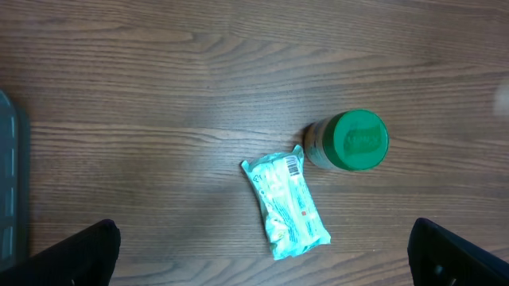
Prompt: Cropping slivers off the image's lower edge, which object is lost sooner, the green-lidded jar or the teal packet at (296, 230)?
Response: the teal packet

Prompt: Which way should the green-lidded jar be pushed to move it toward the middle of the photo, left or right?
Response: left

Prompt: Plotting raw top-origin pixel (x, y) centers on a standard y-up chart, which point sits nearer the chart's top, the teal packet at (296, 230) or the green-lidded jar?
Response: the teal packet

